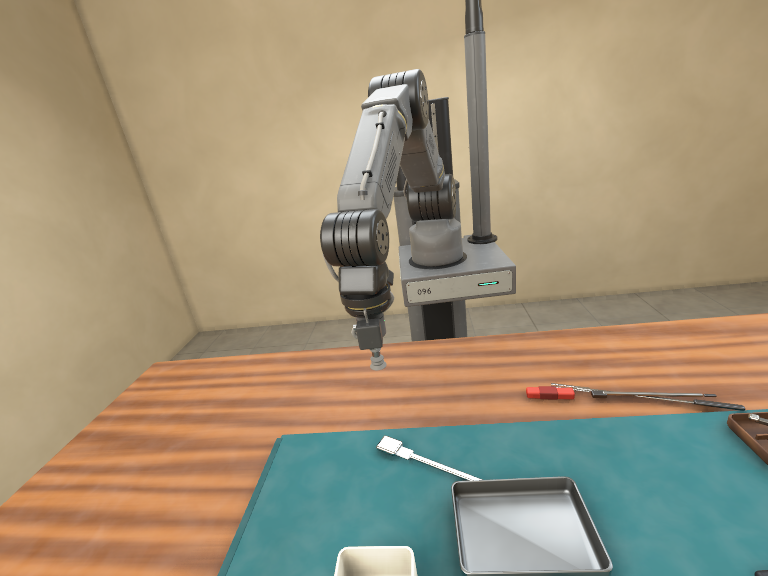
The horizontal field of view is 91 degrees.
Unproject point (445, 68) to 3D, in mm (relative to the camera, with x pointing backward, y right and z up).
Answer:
(-2011, 326, 1162)

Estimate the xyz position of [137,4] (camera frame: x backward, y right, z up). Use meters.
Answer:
(-1.994, -1.294, 1.488)

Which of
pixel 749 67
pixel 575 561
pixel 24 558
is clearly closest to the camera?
pixel 575 561

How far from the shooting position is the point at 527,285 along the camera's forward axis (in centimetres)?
246.7

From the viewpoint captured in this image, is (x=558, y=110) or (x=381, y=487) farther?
(x=558, y=110)

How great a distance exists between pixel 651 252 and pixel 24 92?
3373mm

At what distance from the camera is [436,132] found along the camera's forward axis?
1.093m

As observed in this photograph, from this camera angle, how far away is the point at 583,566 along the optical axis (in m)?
0.398

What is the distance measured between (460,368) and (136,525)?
0.569 metres

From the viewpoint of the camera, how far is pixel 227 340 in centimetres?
260.8

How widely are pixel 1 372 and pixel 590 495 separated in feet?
6.743

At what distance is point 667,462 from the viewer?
19.56 inches

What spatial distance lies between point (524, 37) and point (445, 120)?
1.276m

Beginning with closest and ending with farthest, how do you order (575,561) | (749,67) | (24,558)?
(575,561), (24,558), (749,67)

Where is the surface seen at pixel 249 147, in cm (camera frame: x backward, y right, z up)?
(-224.4, -79.5, 83.0)

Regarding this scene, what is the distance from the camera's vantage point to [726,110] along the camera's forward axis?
199.6 cm

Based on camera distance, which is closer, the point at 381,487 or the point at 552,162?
the point at 381,487

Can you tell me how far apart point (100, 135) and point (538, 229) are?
2.560m

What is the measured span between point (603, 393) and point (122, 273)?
7.891ft

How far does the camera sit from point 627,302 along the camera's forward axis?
233.8cm

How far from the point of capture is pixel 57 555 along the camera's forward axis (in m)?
0.502

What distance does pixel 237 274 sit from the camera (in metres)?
2.585
